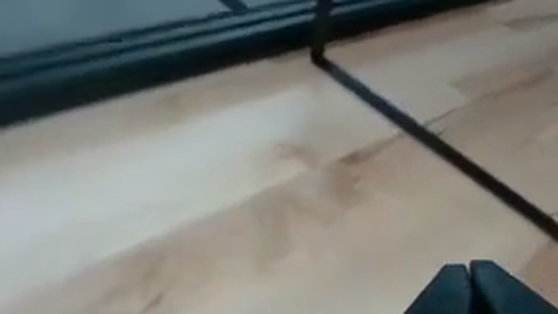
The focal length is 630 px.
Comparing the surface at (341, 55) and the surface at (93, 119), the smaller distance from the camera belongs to the surface at (93, 119).
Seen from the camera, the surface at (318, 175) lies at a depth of 309 mm.
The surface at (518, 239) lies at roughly 286 mm from the camera.
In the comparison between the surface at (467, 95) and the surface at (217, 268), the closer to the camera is the surface at (217, 268).
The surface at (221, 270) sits 258 mm from the camera.
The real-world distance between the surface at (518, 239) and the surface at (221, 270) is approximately 139 mm.
